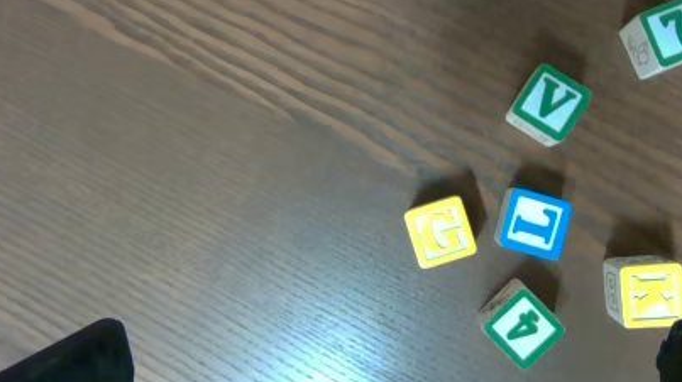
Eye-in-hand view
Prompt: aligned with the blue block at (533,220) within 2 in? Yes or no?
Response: No

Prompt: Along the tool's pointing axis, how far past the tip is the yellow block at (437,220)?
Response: Around 16.4 cm to go.

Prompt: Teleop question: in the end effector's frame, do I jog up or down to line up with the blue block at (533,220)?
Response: In the gripper frame, pointing straight at the blue block at (533,220) requires the gripper to move down.

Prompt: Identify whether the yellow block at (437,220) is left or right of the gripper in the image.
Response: right

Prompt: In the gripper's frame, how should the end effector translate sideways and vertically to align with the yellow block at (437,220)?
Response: Move the gripper 2.4 cm to the right and 7.7 cm down.

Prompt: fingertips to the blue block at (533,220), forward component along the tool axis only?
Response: About 16.0 cm.

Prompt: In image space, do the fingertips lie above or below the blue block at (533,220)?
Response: The fingertips appear below the blue block at (533,220) in the picture.

